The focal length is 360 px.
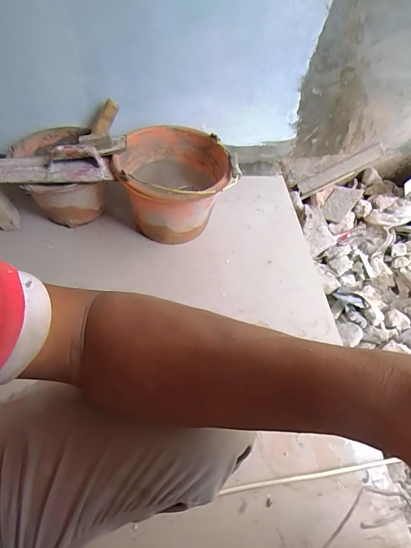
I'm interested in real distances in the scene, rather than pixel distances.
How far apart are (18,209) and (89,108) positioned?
37.4cm

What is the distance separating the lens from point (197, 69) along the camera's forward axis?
0.883 metres

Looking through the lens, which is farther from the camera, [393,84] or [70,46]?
[393,84]

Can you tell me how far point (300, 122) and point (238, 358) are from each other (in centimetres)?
99.9

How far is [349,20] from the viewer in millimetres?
829

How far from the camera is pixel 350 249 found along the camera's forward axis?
103.6cm

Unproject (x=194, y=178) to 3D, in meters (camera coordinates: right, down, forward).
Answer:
(-0.028, -0.257, 0.967)

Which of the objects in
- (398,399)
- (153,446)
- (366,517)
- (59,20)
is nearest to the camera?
(398,399)

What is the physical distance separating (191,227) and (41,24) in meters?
0.510

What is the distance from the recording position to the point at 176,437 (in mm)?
264

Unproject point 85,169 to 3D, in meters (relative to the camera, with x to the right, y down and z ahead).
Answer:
(-0.272, -0.239, 0.818)

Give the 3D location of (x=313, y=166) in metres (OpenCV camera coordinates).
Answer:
(0.348, -0.346, 1.162)

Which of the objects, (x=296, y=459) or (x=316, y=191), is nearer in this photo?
(x=296, y=459)

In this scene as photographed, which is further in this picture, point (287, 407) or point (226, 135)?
point (226, 135)

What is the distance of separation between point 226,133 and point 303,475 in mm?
865

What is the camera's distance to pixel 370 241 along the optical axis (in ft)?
3.534

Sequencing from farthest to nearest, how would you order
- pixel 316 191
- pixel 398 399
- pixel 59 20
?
pixel 316 191 → pixel 59 20 → pixel 398 399

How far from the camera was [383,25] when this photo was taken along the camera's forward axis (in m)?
0.845

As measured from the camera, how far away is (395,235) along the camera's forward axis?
110.2 cm

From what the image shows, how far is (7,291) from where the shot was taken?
0.222 metres

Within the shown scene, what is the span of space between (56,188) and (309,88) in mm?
691

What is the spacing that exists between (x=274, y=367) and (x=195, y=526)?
537 mm

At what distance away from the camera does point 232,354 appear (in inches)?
7.24
